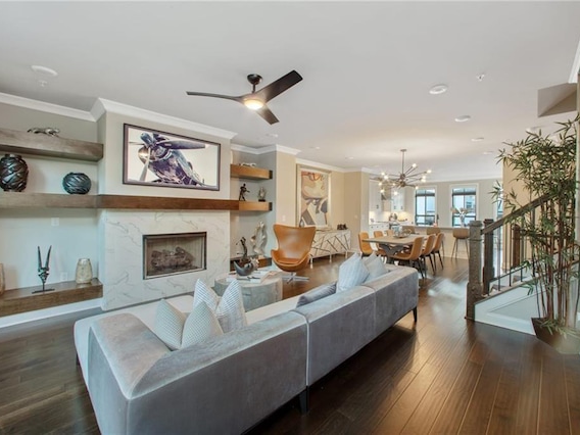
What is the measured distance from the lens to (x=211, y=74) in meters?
2.81

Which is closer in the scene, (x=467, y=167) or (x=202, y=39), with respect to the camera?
(x=202, y=39)

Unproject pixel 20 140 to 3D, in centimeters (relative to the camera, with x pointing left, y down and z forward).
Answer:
(305, -88, 328)

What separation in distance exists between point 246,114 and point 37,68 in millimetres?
2182

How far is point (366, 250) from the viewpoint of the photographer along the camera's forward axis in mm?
5995

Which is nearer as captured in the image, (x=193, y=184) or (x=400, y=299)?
(x=400, y=299)

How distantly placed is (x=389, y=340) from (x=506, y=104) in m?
3.27

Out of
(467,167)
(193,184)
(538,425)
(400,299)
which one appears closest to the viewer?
(538,425)

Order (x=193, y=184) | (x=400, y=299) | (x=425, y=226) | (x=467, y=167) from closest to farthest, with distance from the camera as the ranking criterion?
(x=400, y=299)
(x=193, y=184)
(x=467, y=167)
(x=425, y=226)

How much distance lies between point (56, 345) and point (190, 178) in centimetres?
264

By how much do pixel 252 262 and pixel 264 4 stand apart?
2860mm

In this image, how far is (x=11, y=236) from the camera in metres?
3.60

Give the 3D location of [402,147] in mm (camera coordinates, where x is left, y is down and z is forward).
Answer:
(-2381, -1470, 5639)

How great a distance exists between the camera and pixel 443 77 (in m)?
2.70

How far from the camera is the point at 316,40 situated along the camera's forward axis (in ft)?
7.25

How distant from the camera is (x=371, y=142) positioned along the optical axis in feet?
17.5

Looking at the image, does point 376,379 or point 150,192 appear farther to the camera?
point 150,192

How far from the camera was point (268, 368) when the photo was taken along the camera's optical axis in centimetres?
151

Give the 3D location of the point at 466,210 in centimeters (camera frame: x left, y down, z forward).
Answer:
(-663, -25, 994)

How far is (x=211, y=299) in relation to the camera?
1756 millimetres

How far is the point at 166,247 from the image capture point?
445cm

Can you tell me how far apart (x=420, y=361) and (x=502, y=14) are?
8.99ft

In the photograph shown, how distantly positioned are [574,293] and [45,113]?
6379 millimetres
